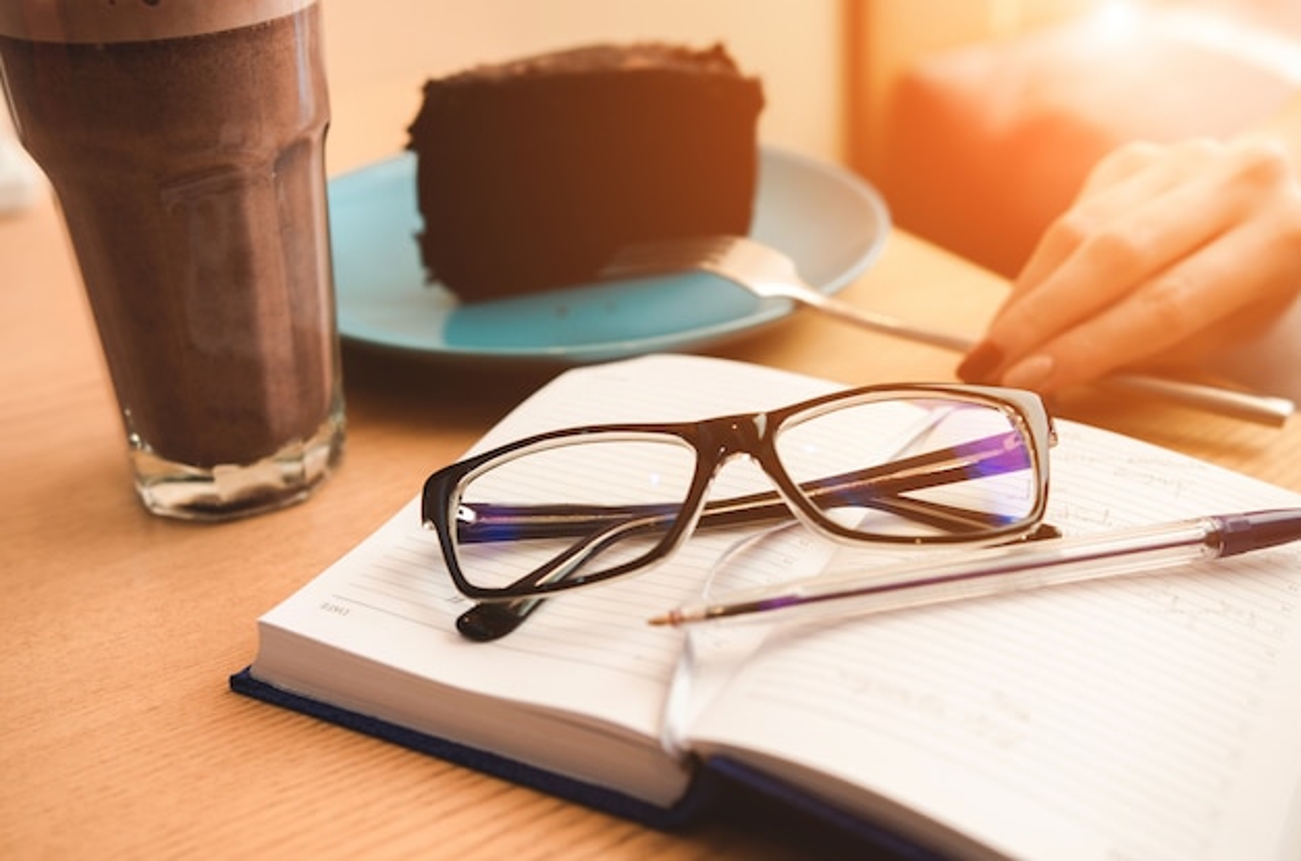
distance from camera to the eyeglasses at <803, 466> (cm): 44.7
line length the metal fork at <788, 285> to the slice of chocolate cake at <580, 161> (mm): 76
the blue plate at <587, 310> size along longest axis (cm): 15.9
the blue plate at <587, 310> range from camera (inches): 22.6
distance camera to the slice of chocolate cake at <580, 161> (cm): 58.0
